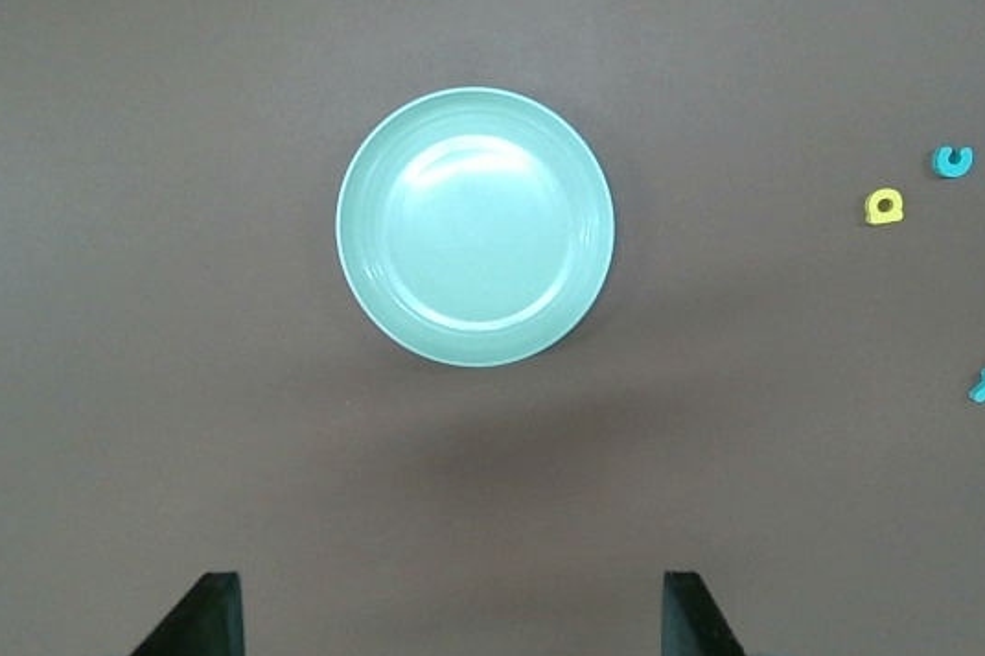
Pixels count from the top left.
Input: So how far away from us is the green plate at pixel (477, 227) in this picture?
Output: 52.6cm
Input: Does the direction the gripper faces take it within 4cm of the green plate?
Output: no
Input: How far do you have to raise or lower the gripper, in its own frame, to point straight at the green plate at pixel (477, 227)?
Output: up: 9.6cm
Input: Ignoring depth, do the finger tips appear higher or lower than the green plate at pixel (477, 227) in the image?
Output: lower
